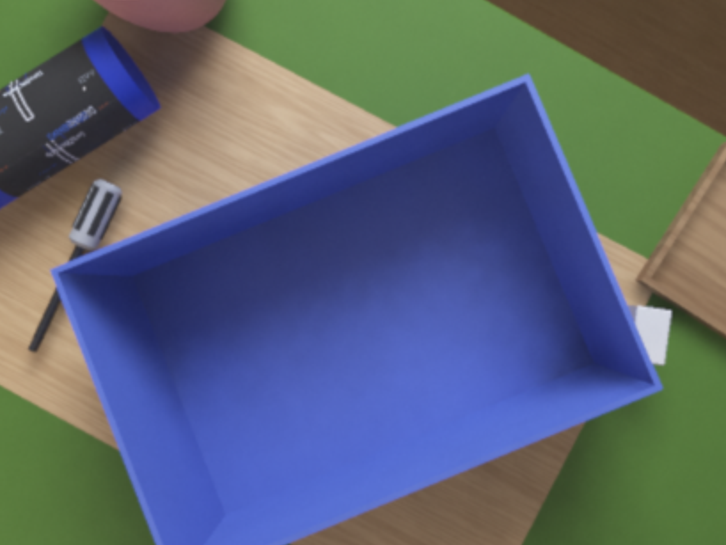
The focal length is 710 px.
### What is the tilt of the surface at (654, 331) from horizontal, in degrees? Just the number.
0

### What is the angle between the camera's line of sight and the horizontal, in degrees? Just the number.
88

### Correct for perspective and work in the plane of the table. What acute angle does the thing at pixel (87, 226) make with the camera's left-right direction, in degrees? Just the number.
66

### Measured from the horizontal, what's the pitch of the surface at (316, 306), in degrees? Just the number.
0

